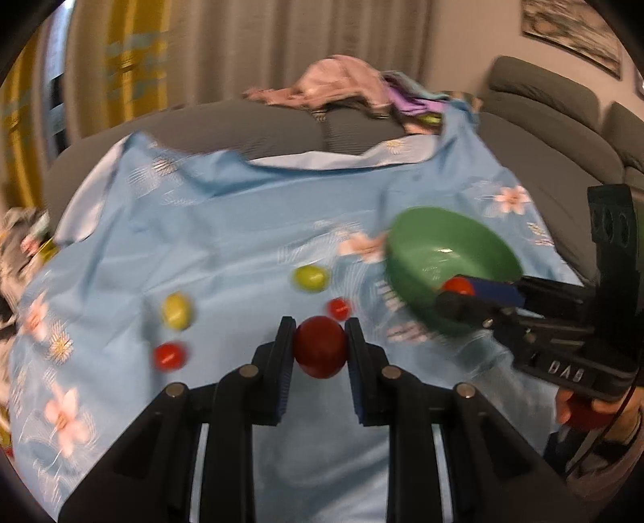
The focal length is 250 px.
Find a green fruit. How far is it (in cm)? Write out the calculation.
Position in the image: (312, 278)
Endpoints: (294, 275), (328, 281)
Size in the image = sqrt((328 - 294)**2 + (281 - 275)**2) = 35 px
True size ~ 4.4 cm
Depth = focal length * true size / size in the image = 250 * 4.4 / 35 = 31.4 cm
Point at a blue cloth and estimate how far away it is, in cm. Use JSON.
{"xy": [217, 227], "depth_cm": 39.8}
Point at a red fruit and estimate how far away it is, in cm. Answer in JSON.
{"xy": [320, 351], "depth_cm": 9.9}
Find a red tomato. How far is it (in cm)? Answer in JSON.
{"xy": [338, 307], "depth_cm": 27.3}
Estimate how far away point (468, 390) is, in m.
0.06
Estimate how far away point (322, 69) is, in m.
0.54
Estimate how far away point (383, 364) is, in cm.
8.2
